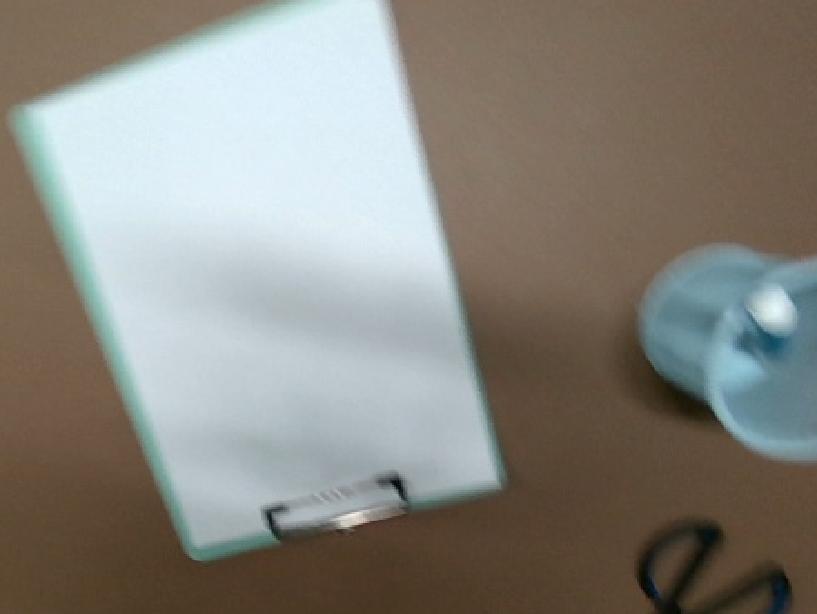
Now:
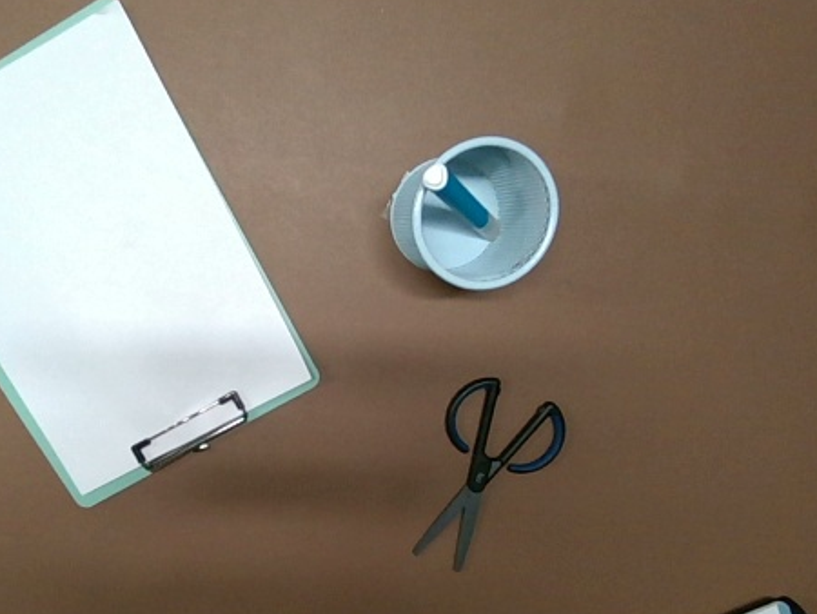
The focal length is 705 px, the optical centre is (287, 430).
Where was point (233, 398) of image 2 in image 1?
[396, 483]
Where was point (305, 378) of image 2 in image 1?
[489, 480]
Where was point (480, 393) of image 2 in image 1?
[694, 538]
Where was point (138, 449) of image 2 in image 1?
[270, 513]
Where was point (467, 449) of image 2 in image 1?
[656, 596]
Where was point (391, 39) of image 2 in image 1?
[712, 85]
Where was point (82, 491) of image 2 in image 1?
[197, 542]
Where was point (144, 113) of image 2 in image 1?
[371, 125]
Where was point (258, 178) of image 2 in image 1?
[492, 230]
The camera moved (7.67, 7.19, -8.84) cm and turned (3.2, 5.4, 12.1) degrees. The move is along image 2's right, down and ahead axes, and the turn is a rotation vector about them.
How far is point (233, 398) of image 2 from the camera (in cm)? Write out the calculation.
Same point in image 1: (396, 483)
Lens distortion: small
Without the rotation = (396, 483) rotated by (-3.2, -5.4, -12.1) degrees = (342, 505)
Disparity in x = 342 - 233 = 109 px
Pixels from centre = 342 - 287 = 55 px
Depth = (focal length * move right - pixels from centre * move ahead) / disparity = (705 * 7.67 - 55 * (-8.84)) / 109 = (5407.35 - (-486.2)) / 109 = 5893.55 / 109 = 54.1 cm
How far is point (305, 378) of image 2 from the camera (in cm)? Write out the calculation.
Same point in image 1: (489, 480)
Lens distortion: small
Without the rotation = (489, 480) rotated by (-3.2, -5.4, -12.1) degrees = (430, 482)
Disparity in x = 430 - 305 = 125 px
Pixels from centre = 430 - 287 = 143 px
Depth = (focal length * move right - pixels from centre * move ahead) / disparity = (705 * 7.67 - 143 * (-8.84)) / 125 = (5407.35 - (-1264.12)) / 125 = 6671.47 / 125 = 53.4 cm
